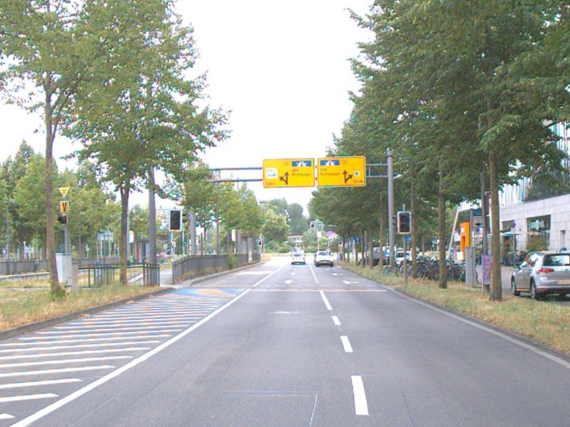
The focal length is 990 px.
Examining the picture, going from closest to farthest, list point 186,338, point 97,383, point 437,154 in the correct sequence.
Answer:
point 97,383 < point 186,338 < point 437,154

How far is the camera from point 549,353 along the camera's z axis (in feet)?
48.2

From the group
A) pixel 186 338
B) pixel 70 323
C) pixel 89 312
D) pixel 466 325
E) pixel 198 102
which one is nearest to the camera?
pixel 186 338

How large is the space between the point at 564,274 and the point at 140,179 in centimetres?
1505

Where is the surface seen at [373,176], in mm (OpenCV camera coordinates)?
(6032, -2418, 67043)

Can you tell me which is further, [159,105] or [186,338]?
[159,105]

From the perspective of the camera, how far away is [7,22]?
19237mm

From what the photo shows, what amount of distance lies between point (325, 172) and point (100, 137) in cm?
2777

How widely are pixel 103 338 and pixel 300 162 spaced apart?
146 feet

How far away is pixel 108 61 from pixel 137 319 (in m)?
6.48

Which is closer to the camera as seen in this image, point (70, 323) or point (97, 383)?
point (97, 383)

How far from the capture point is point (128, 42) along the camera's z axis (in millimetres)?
29461

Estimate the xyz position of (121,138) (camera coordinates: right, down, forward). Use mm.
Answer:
(-5768, -2532, 35146)

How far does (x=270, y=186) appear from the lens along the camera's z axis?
203 feet

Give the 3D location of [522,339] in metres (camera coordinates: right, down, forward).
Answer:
(4.12, 2.09, 17.01)

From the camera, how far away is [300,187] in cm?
6173

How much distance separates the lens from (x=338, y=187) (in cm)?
6169

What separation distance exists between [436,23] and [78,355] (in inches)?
349

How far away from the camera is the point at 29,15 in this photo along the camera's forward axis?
18461 mm

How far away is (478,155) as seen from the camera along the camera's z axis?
1172 inches

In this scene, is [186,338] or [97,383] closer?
[97,383]

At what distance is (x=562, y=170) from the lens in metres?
26.1

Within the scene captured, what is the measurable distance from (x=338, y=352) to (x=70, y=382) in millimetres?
4693
